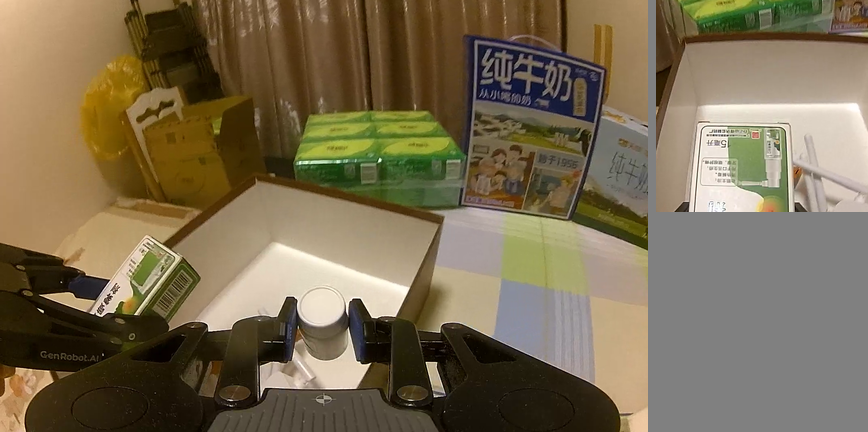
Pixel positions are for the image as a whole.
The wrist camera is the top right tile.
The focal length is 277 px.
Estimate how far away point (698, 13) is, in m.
0.390
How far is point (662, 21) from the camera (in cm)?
142.4
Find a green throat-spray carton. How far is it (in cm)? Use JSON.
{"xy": [742, 202], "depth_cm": 13.2}
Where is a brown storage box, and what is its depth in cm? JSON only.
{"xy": [783, 38], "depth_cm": 31.3}
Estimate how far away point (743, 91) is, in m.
0.375
